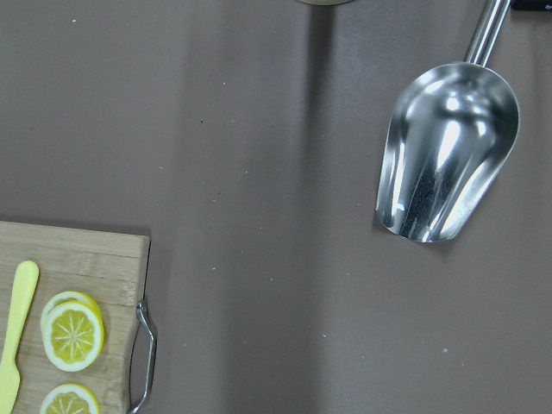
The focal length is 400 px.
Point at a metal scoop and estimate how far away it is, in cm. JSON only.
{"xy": [454, 120], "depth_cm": 32.2}
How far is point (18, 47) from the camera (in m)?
0.419
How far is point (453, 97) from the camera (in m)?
0.320
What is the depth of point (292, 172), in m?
0.365
